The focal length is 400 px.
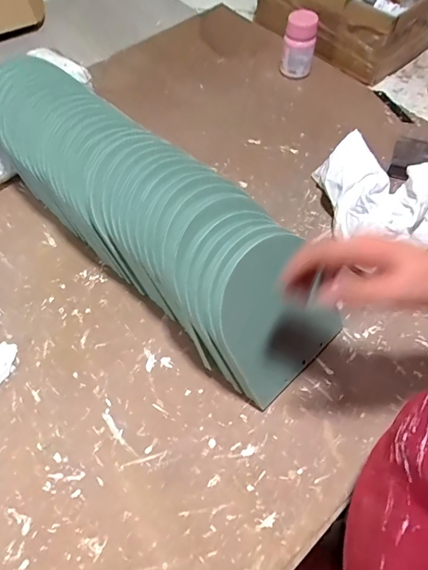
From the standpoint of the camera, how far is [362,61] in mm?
736

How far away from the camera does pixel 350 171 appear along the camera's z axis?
0.549 metres

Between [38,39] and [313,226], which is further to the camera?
[38,39]

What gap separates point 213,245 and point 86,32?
2.601 feet

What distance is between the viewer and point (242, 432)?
0.445 metres

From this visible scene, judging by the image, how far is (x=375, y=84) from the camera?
74.3 centimetres

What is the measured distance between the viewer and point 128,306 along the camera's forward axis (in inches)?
20.88

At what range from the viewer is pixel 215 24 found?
853mm

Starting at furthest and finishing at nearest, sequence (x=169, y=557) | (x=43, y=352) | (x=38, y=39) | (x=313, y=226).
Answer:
(x=38, y=39) → (x=313, y=226) → (x=43, y=352) → (x=169, y=557)

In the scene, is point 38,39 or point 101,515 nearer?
point 101,515

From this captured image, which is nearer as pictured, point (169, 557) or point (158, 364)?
point (169, 557)

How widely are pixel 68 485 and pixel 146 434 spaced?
0.095 meters

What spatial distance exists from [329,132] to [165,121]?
0.304 metres

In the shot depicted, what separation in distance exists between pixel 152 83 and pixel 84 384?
584 millimetres

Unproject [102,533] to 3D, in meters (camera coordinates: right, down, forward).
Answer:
(-0.112, 0.249, 0.399)

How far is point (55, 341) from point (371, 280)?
15.27 inches

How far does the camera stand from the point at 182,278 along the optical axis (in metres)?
0.407

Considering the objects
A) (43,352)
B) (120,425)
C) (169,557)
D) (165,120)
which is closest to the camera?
(169,557)

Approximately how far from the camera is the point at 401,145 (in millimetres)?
617

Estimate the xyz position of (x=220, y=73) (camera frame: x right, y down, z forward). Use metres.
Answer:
(0.012, -0.415, 0.786)

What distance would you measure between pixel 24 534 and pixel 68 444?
9.0cm

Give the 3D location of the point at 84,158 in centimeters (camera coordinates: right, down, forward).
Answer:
(-15.0, -14.7, 46.5)

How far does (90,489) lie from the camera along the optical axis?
16.55 inches
